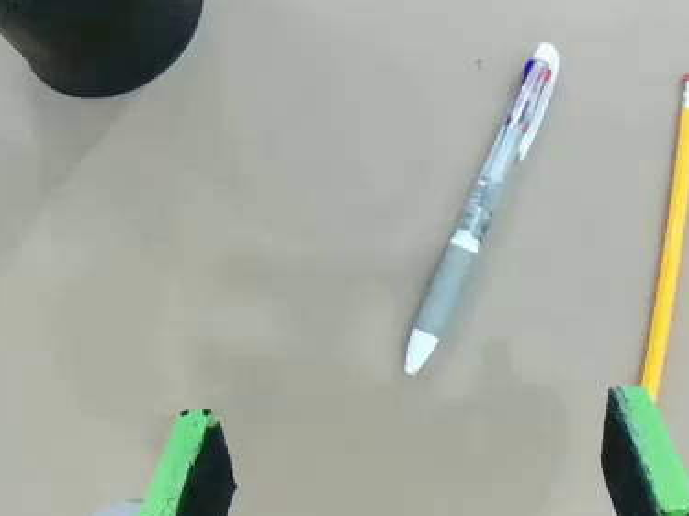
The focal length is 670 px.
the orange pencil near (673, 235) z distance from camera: 0.25 m.
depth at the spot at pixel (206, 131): 0.25 m.
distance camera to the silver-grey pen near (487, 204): 0.25 m.
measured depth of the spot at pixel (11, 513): 0.23 m.
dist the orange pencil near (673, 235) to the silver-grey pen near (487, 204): 0.08 m.
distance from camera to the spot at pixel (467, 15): 0.26 m.
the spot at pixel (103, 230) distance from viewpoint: 0.24 m.
